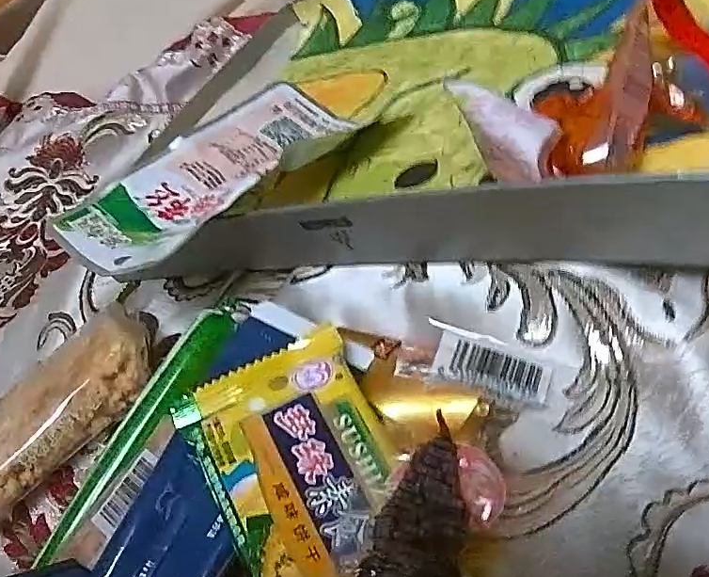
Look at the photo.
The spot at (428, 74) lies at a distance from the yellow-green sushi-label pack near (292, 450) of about 9 inches.
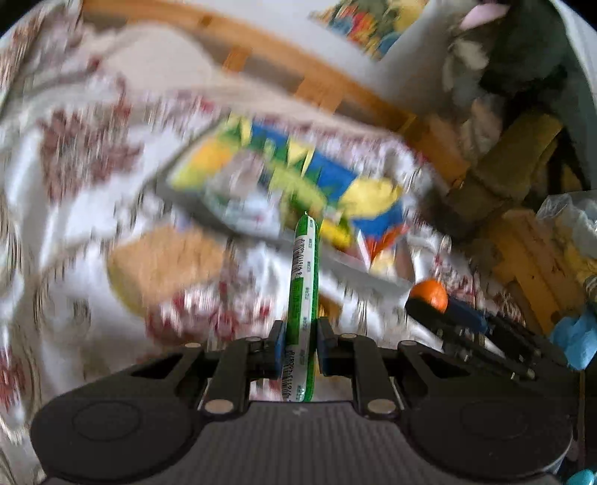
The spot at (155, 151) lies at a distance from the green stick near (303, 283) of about 12 inches.
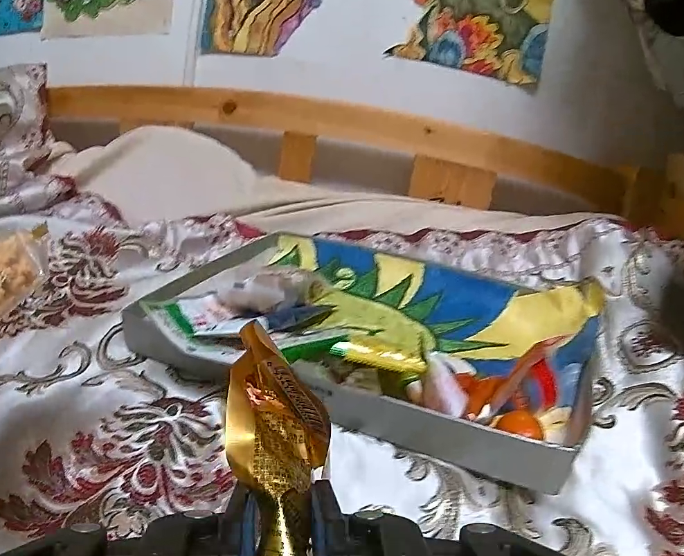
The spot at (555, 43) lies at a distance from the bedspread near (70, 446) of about 32 inches.
